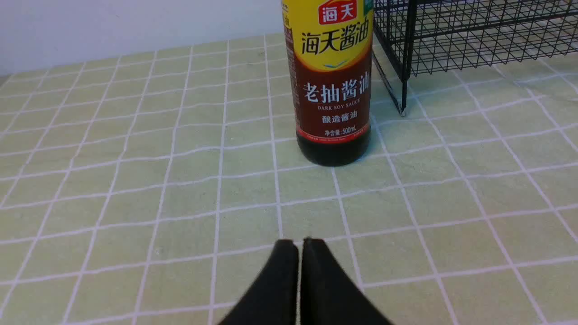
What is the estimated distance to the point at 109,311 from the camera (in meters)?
0.265

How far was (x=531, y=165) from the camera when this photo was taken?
317 millimetres

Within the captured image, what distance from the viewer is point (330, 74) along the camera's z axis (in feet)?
0.923

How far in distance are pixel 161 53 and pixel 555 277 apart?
1.633ft

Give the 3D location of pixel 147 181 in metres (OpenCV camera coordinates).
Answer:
(-0.124, 0.012, 0.355)

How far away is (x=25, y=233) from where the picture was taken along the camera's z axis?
0.326 m

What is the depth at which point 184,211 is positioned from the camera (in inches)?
12.73

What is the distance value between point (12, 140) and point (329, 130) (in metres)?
0.342

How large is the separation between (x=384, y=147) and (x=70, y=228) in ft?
0.871

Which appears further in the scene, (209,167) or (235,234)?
(209,167)

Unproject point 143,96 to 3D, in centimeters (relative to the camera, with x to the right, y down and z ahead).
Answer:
(-16.7, -8.1, 46.6)

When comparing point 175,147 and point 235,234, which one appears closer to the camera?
point 235,234

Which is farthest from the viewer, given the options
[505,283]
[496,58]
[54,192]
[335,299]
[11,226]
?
[496,58]

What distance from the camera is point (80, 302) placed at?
273mm

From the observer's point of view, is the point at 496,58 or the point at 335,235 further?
the point at 496,58

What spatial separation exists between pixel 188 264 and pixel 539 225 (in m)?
0.241

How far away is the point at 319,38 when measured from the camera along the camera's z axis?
264mm

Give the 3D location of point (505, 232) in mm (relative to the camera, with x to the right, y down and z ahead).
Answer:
(144, 44, 275)

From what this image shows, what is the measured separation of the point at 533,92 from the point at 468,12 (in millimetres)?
179

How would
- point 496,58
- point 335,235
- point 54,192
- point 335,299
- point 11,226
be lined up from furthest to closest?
point 496,58 > point 54,192 > point 11,226 > point 335,235 > point 335,299

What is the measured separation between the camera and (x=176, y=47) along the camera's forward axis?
554 millimetres

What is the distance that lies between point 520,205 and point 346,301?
259 mm

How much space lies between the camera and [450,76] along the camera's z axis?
0.421 meters
